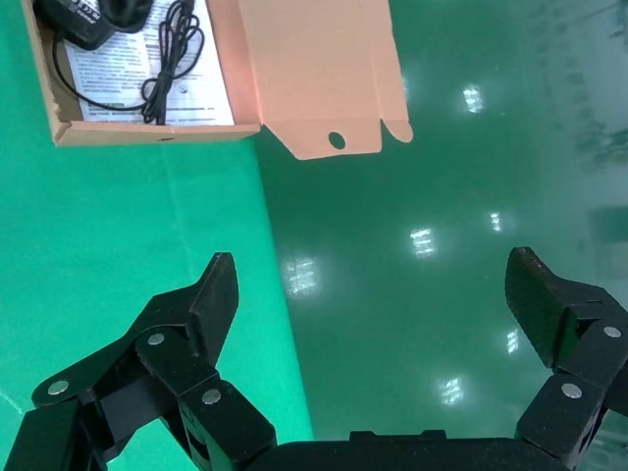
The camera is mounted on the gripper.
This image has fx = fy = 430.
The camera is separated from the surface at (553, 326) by 0.112 m.
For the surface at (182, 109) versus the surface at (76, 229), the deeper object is the surface at (182, 109).
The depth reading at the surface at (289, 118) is 0.456 m.
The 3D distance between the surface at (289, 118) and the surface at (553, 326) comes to 0.386 m.
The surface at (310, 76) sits 0.479 m from the camera.
